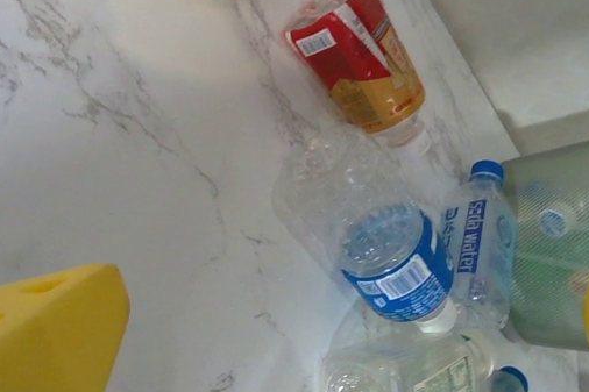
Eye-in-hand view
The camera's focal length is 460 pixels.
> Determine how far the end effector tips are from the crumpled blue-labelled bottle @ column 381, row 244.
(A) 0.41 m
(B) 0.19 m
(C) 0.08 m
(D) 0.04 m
B
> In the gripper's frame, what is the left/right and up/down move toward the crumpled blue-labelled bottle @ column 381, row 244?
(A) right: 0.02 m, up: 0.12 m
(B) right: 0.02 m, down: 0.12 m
B
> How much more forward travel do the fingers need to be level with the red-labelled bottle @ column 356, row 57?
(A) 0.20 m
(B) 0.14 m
A
